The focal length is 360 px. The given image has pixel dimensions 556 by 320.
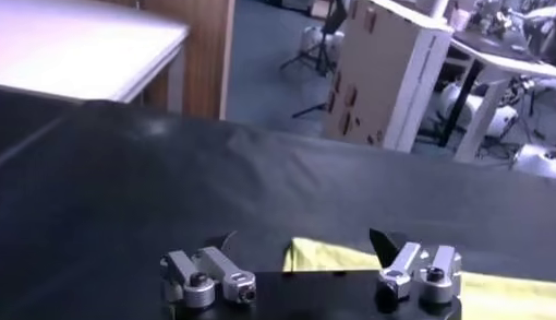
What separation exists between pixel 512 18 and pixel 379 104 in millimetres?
1873

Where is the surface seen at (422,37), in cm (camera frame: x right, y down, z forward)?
(41.5, -35.0, 100.1)

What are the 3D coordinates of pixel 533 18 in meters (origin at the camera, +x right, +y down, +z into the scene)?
(1.679, -0.930, 2.246)

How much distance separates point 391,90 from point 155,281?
1.044m

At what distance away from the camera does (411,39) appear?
1037 millimetres

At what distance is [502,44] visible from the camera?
1510 mm

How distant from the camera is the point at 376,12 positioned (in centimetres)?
128.0

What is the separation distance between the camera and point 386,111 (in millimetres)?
1178

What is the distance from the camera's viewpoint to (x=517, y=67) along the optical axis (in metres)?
1.198

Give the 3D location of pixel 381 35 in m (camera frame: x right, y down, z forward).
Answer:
(0.367, -0.442, 1.249)

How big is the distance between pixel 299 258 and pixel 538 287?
21.7 centimetres

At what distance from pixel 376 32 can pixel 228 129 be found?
1008 mm

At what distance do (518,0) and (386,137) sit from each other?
2.182 metres

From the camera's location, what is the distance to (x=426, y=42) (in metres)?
1.008

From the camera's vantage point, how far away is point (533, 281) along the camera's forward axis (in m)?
0.316

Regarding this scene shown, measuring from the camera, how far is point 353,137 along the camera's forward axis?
146.8 centimetres

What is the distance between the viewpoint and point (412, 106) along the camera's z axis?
1113 millimetres
